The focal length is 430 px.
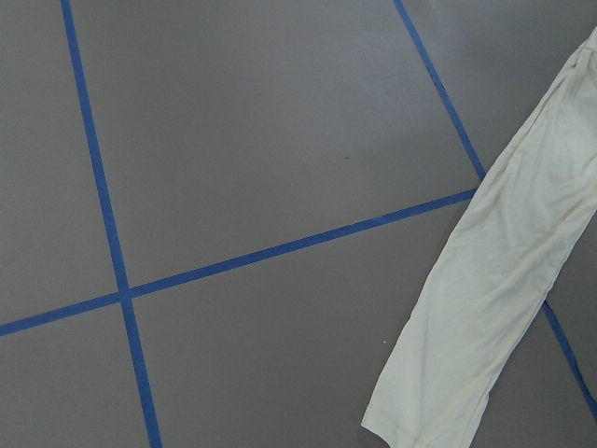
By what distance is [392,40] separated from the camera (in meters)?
0.541

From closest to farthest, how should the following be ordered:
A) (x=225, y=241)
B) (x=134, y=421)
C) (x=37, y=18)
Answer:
(x=134, y=421) < (x=225, y=241) < (x=37, y=18)

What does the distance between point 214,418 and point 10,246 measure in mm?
256

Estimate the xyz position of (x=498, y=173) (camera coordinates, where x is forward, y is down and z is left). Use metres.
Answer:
(0.489, -0.060, -0.225)

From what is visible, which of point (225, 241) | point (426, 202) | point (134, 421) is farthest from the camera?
point (426, 202)

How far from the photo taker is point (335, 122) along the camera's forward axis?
49.6 cm

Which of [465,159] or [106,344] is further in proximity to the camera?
[465,159]

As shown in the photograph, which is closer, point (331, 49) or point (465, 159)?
point (465, 159)

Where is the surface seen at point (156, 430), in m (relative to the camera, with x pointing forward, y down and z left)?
(0.380, 0.179, 0.125)

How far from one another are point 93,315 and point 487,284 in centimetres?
38.9

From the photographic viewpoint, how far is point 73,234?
0.429m

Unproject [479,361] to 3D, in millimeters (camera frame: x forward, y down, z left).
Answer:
(420, 131, -175)

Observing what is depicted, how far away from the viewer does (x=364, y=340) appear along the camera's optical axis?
42.1cm

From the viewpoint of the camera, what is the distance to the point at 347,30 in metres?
0.540

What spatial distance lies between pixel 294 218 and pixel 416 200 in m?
0.136

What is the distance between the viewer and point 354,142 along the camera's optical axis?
490 mm

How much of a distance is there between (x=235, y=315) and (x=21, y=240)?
221 mm

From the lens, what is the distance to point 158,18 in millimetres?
520

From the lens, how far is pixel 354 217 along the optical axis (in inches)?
18.15

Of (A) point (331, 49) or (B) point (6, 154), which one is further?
(A) point (331, 49)

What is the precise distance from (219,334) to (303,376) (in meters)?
0.088

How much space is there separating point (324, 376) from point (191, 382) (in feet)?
0.400

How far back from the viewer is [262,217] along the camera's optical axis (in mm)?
452
